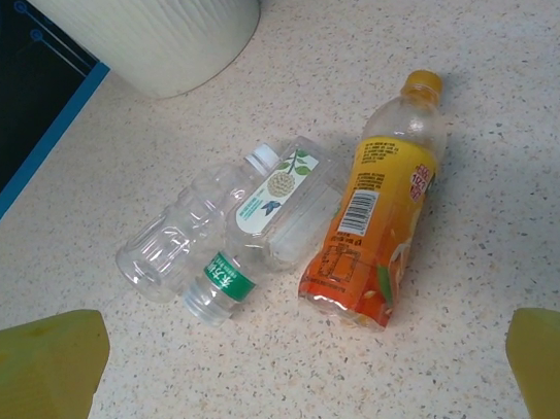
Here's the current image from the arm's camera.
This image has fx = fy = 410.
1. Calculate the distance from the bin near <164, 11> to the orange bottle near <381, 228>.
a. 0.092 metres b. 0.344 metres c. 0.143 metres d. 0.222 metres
b. 0.344 metres
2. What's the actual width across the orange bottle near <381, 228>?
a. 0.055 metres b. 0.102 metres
a. 0.055 metres
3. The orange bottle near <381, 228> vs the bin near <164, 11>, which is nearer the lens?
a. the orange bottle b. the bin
a. the orange bottle
